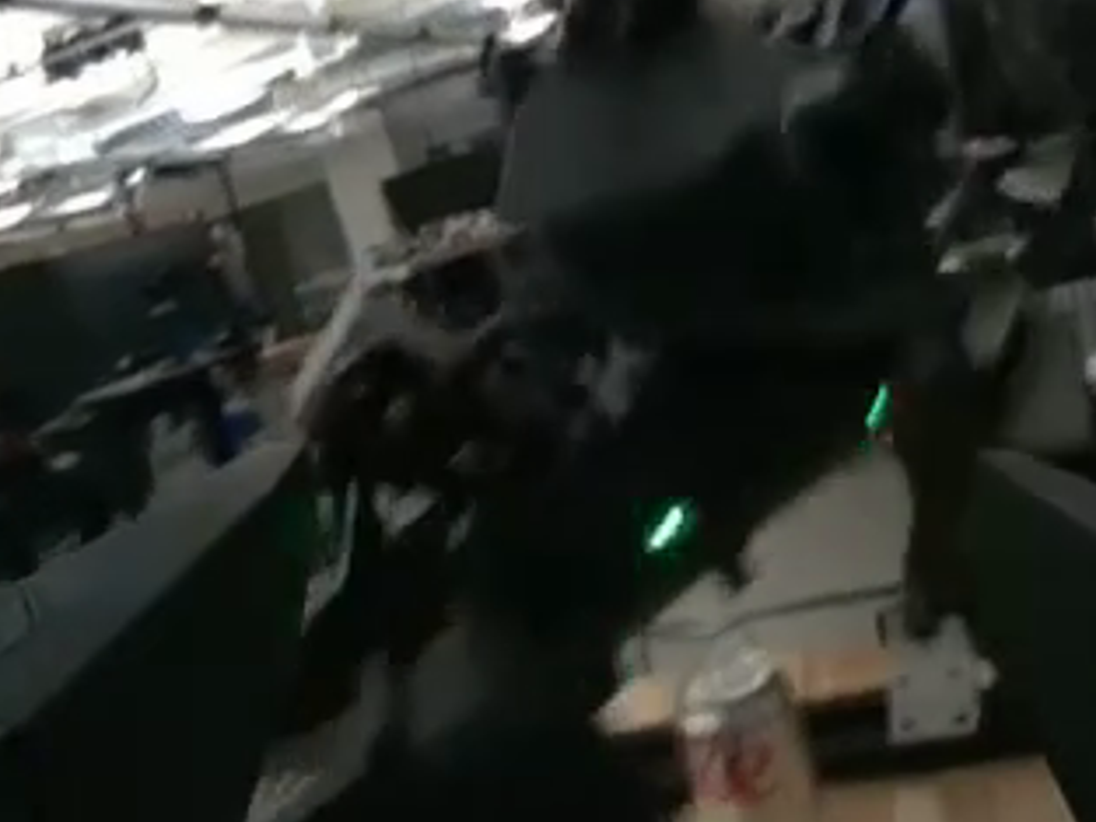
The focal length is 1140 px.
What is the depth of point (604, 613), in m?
0.265
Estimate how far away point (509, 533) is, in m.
0.263
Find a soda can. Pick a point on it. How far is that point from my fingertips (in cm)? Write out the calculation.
Where the fingertips would meet: pixel (644, 495), depth ~ 11.0 cm
Soda can: pixel (758, 809), depth ~ 57.4 cm
Ahead = object depth - fingertip depth = 57.4 - 11.0 = 46.4 cm
Right of the fingertips ~ 10.1 cm
Down from the fingertips ~ 24.1 cm
Total distance = sqrt(ahead**2 + right**2 + down**2) = sqrt(46.4**2 + 10.1**2 + 24.1**2) = 53.3 cm
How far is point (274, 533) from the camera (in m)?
0.094
